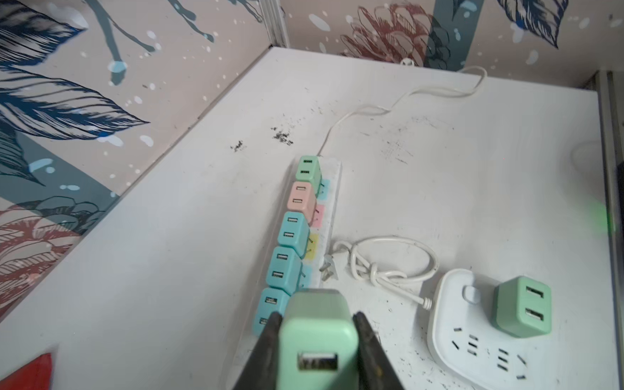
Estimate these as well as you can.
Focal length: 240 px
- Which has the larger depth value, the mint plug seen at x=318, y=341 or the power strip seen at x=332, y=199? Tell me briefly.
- The power strip, I'd say.
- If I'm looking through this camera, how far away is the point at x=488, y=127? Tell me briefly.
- Close to 398 mm.
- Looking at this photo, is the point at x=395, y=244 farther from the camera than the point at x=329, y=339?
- Yes.
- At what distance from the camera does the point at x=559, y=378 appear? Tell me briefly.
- That's 233 mm.
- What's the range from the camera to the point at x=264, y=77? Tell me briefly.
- The camera is 597 mm from the point at x=264, y=77.
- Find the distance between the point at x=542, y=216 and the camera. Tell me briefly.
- I'd say 311 mm.
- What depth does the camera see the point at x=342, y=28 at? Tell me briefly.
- I'd say 594 mm.
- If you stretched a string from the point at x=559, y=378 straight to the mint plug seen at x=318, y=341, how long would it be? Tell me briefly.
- 312 mm or so.
